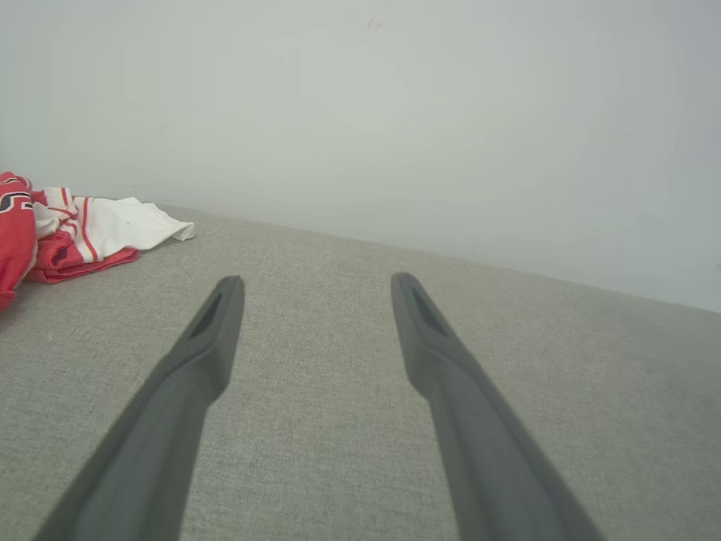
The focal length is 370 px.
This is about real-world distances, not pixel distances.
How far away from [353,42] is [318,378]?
1.602ft

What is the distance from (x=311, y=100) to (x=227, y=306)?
1.830 feet

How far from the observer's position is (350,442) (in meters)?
0.239

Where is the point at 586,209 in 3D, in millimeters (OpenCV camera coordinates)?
(395, -108, 659)

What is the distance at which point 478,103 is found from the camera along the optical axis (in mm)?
570

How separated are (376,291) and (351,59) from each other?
374 mm

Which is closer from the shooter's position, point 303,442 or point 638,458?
point 303,442

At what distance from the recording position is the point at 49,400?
0.214 meters

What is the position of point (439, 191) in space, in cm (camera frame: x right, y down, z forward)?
(13.7, -13.8, 64.4)

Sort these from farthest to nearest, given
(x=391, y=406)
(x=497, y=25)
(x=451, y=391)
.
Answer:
(x=497, y=25)
(x=391, y=406)
(x=451, y=391)

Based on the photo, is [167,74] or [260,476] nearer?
[260,476]

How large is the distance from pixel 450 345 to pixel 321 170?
0.586 meters

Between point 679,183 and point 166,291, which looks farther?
point 679,183

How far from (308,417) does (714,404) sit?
38.3 cm

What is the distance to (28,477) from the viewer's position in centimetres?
18.0

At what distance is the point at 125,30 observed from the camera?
51.5 centimetres

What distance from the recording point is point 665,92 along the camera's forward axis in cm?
56.0

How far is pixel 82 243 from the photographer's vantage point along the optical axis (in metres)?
0.323

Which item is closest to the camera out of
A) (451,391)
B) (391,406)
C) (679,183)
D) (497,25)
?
(451,391)

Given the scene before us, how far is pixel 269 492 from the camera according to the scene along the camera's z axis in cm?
20.4

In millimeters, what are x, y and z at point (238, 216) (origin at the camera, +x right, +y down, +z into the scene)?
(-228, -102, 672)

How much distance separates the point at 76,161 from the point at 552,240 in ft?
2.912

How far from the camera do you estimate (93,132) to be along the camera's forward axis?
0.598 metres
